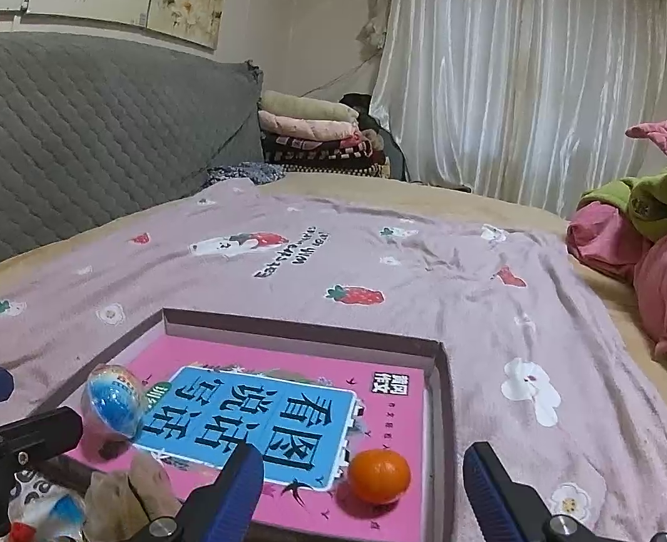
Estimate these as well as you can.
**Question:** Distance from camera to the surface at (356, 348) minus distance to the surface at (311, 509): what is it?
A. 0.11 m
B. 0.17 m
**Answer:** B

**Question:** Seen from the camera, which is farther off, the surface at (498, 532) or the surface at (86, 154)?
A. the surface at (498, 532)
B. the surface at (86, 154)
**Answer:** B

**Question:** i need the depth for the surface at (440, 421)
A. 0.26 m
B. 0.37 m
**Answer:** A

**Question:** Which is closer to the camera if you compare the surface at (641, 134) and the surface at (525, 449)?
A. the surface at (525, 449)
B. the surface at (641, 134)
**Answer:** A

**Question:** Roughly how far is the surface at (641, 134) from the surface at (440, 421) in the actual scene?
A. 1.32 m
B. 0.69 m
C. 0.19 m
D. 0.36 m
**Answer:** B

